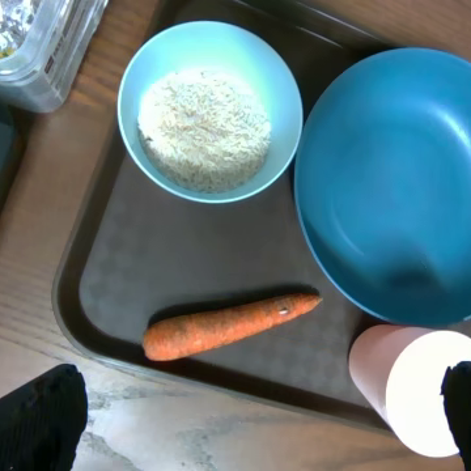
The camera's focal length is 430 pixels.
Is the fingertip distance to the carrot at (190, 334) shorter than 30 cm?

yes

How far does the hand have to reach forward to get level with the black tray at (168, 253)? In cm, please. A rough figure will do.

about 20 cm

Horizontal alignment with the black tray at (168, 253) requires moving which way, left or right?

left

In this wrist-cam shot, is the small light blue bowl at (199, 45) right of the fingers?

no

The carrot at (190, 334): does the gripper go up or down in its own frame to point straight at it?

down

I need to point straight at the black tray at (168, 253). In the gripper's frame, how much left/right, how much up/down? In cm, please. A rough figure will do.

left: 7 cm, down: 8 cm

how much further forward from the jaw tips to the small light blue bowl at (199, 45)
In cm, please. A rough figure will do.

about 25 cm

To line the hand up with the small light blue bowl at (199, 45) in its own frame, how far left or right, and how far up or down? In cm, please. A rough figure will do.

left: 4 cm, up: 6 cm

